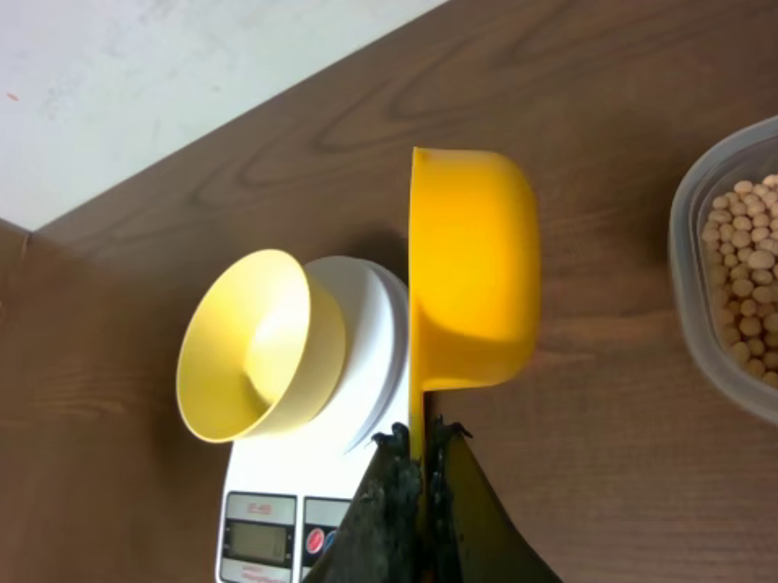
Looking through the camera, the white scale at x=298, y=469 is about 33cm away.
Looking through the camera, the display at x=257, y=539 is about 33cm away.
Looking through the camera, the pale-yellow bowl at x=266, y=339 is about 37cm away.
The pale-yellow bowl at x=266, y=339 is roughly 12cm across.
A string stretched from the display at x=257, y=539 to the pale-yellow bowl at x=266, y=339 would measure 13cm.
